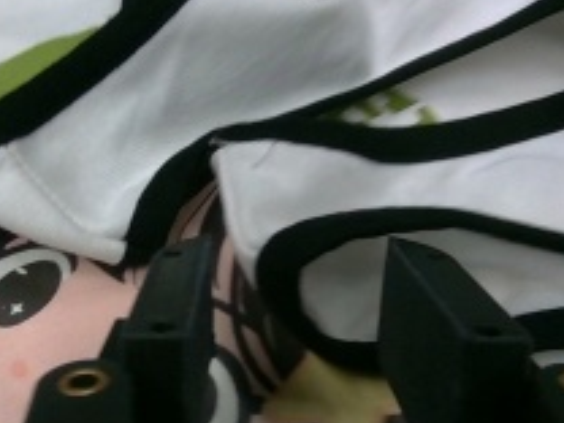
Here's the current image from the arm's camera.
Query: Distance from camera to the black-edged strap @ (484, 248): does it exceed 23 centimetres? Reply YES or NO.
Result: NO
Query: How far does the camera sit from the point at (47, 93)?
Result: about 13.4 centimetres
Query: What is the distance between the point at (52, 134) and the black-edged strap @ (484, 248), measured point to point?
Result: about 9.5 centimetres
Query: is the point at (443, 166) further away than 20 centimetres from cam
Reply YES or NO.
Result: NO
